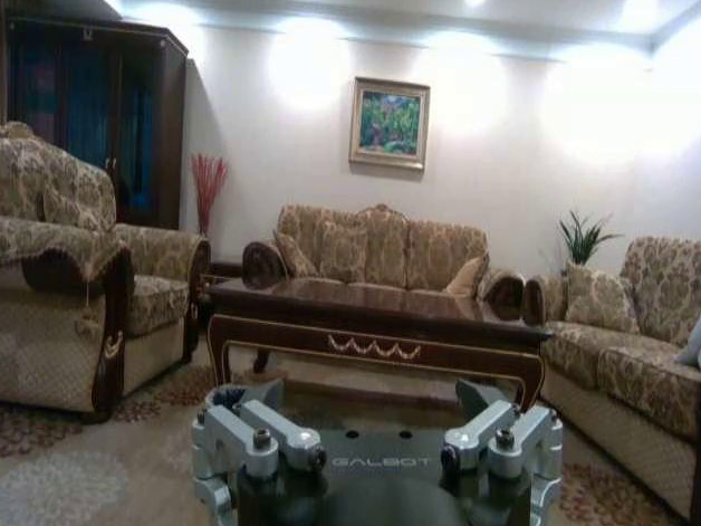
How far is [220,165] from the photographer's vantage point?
3772mm

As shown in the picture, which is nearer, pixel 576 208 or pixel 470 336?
pixel 470 336

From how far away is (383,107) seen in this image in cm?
372.5

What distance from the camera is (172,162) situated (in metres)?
3.694

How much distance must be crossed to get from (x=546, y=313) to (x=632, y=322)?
473 mm

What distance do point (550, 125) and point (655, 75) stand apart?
987 mm

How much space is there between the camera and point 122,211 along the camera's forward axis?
11.676 ft

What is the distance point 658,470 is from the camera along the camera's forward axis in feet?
4.854

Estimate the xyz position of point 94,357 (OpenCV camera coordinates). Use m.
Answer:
(-1.156, 0.321, 1.618)

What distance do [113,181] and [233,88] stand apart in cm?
135.3

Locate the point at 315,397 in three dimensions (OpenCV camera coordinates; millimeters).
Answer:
(-215, 613, 2197)

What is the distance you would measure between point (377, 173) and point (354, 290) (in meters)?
1.712

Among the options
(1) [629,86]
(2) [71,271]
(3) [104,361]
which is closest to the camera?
(2) [71,271]

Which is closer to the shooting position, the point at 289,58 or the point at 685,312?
the point at 685,312

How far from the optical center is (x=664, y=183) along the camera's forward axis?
10.745ft

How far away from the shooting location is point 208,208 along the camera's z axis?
12.197 feet

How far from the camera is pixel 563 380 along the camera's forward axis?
2.178m

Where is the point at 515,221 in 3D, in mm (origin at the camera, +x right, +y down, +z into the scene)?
(1688, -318, 3701)

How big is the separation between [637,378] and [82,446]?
2393mm

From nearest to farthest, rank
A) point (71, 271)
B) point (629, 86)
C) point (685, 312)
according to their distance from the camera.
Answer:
1. point (71, 271)
2. point (685, 312)
3. point (629, 86)

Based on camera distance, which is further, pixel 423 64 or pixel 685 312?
pixel 423 64

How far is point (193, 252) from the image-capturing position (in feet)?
7.890

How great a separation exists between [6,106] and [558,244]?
17.997ft
